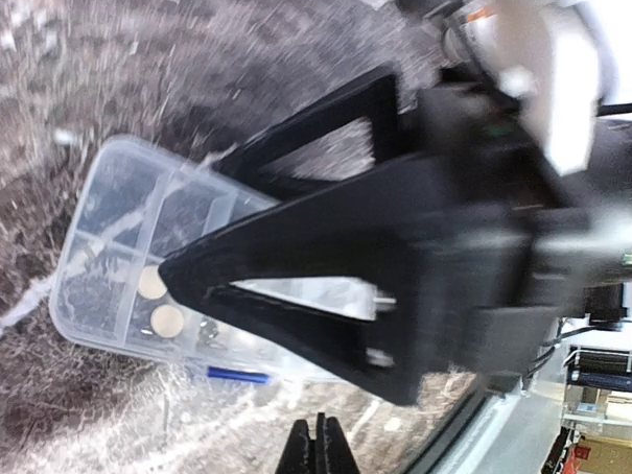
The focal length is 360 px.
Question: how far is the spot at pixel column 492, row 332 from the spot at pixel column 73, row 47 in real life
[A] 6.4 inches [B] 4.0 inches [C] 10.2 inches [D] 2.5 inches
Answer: [A] 6.4 inches

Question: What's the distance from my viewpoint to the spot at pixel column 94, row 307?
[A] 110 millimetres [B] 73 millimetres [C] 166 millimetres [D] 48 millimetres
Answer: [A] 110 millimetres

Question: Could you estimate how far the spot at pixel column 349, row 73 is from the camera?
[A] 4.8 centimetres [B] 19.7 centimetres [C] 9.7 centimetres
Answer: [B] 19.7 centimetres

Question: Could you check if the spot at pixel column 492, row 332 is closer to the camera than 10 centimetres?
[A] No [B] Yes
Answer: [B] Yes

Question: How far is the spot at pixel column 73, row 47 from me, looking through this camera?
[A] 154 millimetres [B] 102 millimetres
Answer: [B] 102 millimetres

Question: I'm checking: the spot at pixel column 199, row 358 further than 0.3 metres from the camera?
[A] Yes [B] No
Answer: [B] No

